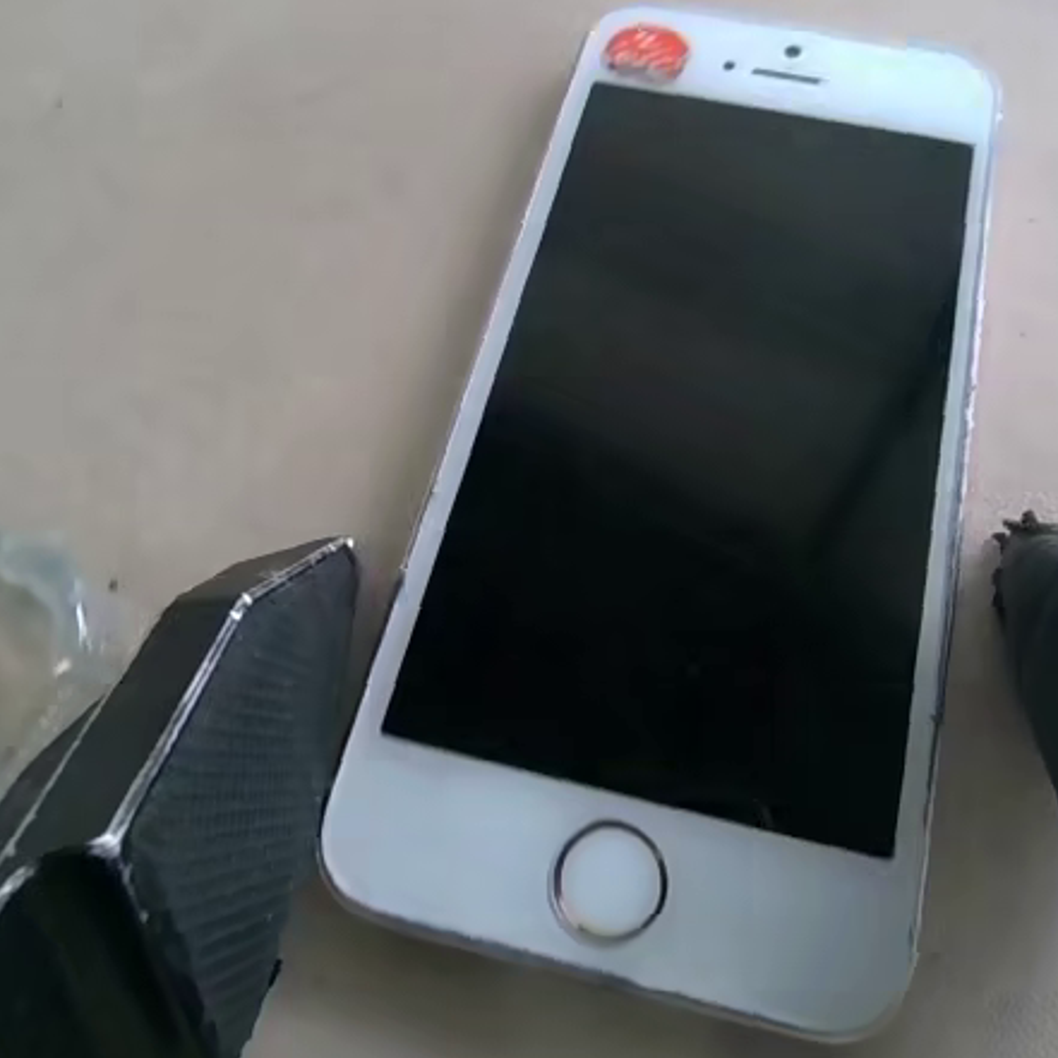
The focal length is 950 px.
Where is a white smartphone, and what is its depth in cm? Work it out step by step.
Position in the image: (708, 495)
Opposite edges: (449, 432), (957, 567)
Size in the image = √((957 − 449)² + (567 − 432)²) = 526 px
Real size ≈ 5.4 cm
Distance from the camera = focal length × real size ÷ size in the image = 950 × 5.4 ÷ 526 = 9.8 cm
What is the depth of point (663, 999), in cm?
7.9
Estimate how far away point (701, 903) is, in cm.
8.1
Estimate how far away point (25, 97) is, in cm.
13.4
